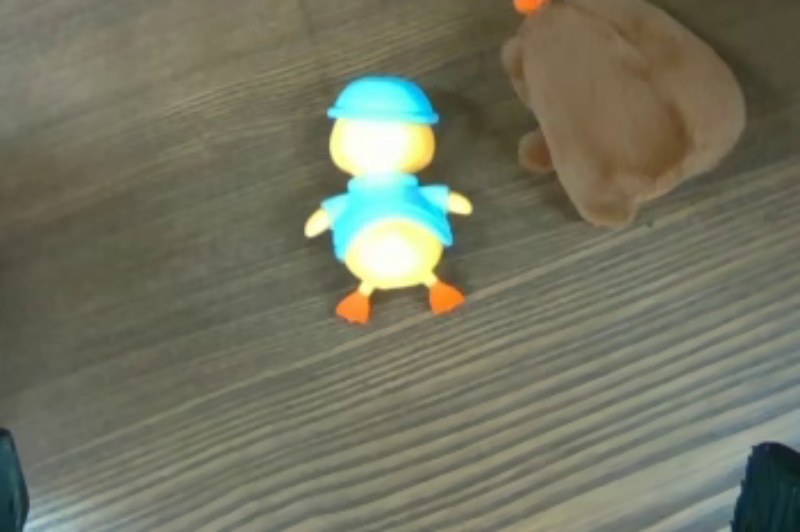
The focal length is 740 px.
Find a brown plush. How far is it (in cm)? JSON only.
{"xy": [623, 85], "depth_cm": 30.9}
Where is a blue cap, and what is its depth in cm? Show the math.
Pixel: (382, 96)
Edge pixels: (340, 96), (429, 101)
Size in the image = sqrt((429 - 340)^2 + (101 - 96)^2) = 89 px
True size ≈ 4.3 cm
Depth = focal length * true size / size in the image = 740 * 4.3 / 89 = 35.8 cm
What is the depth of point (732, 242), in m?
0.371
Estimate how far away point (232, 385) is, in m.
0.366
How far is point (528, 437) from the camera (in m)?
0.353
